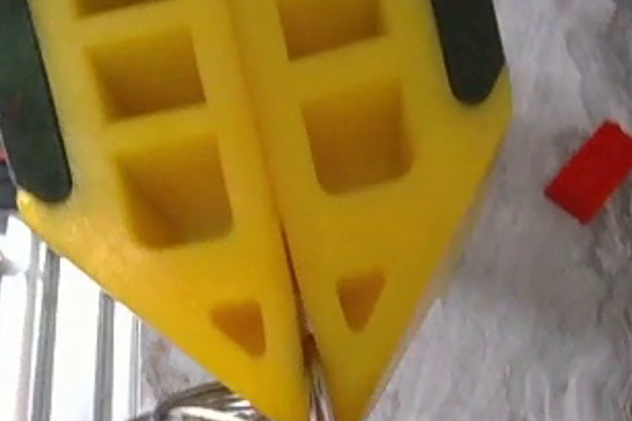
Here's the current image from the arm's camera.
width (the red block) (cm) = 3.0
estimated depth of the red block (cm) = 48.6
